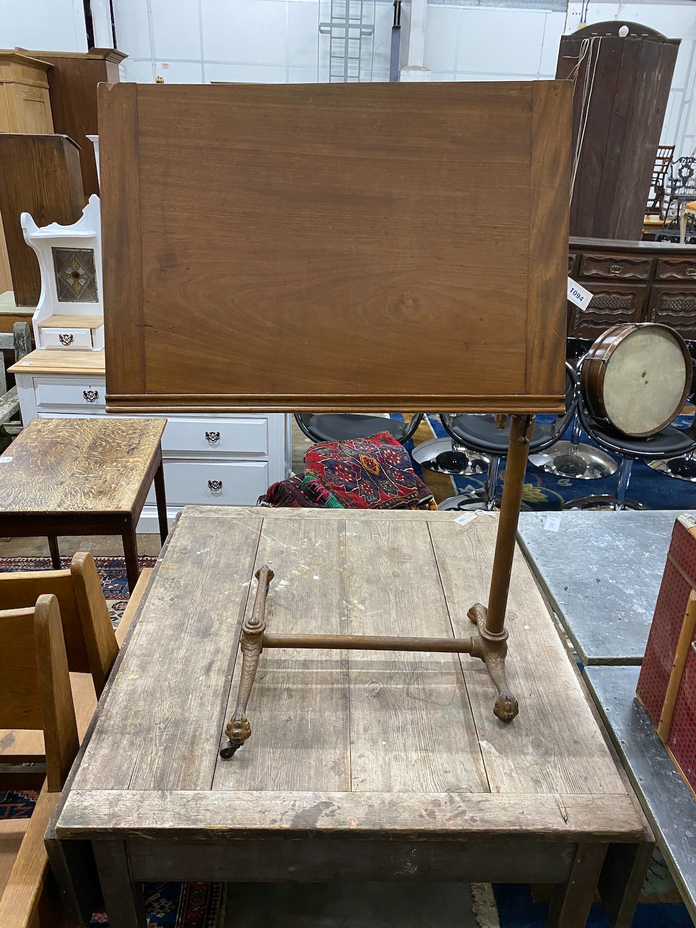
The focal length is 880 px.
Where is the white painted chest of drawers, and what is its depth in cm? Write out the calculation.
Location: (185, 436)
Opposite edges: (10, 369), (283, 478)
Size in pixels = √((283 - 10)² + (478 - 369)²) = 294 px
Physical size ≈ 95.4 cm
Distance from the camera = focal length · physical size / size in pixels = 880 · 95.4 / 294 = 285.6 cm
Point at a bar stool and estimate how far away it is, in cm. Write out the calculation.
Location: (496, 443)
Opposite edges: (437, 507), (576, 384)
Size in pixels = √((576 - 437)² + (507 - 384)²) = 186 px
Physical size ≈ 61.0 cm
Distance from the camera = focal length · physical size / size in pixels = 880 · 61.0 / 186 = 288.6 cm
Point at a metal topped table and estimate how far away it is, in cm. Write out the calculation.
Location: (600, 576)
Opposite edges: (575, 511), (633, 664)
Size in pixels = √((633 - 575)² + (664 - 511)²) = 164 px
Physical size ≈ 34.1 cm
Distance from the camera = focal length · physical size / size in pixels = 880 · 34.1 / 164 = 183.0 cm
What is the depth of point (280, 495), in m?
2.52
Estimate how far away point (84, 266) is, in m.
2.97
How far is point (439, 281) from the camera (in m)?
1.29
